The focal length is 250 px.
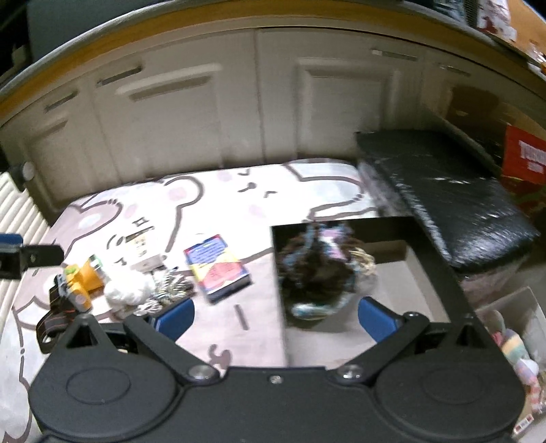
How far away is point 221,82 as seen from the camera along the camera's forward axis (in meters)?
0.398

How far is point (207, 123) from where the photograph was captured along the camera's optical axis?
0.456 meters

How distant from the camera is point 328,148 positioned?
526 millimetres

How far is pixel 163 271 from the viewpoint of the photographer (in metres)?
0.334

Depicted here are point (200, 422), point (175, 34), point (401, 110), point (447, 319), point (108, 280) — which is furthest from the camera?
point (401, 110)

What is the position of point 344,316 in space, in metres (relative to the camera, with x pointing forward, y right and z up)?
(0.277, 0.076, -0.093)

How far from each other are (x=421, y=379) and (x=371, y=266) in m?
0.265

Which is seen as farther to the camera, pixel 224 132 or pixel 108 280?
pixel 224 132

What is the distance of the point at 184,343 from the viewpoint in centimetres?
25.7

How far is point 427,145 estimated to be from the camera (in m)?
0.419

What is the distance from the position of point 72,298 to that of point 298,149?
1.642ft

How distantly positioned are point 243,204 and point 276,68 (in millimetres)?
264

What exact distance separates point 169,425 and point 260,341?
0.236 meters

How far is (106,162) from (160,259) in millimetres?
339

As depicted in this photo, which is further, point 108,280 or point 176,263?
point 176,263

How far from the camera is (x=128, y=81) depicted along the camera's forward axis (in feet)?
1.167

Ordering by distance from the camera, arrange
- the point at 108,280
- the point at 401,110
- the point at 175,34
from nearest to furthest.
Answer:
the point at 108,280
the point at 175,34
the point at 401,110

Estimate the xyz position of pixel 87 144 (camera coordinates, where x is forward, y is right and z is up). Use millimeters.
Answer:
(429, -433, 209)

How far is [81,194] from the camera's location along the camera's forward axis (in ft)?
1.684

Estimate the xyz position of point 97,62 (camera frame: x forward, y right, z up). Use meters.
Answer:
(0.296, -0.339, 0.326)

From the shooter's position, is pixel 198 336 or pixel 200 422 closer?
pixel 200 422

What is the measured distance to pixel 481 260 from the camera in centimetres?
24.7

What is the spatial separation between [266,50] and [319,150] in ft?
0.805
